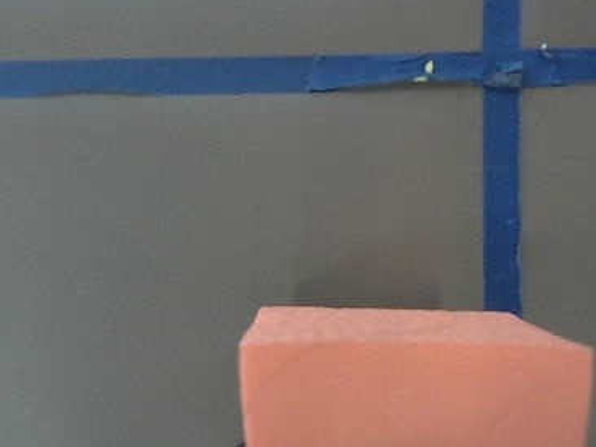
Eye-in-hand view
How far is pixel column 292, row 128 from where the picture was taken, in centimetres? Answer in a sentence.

Pixel column 292, row 128 has a depth from the camera of 20.0 centimetres.

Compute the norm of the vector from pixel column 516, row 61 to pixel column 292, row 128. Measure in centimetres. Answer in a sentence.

In the real scene, pixel column 516, row 61 and pixel column 292, row 128 are separated by 6.1 centimetres, point to point.

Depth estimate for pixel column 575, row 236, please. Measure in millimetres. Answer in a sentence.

Pixel column 575, row 236 appears at a camera distance of 194 millimetres.

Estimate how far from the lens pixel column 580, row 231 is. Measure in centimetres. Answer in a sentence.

From the viewpoint of this photo, pixel column 580, row 231 is 19.4 centimetres away.

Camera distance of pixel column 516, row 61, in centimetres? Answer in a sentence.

Pixel column 516, row 61 has a depth from the camera of 19.5 centimetres.

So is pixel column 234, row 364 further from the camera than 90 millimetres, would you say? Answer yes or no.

yes

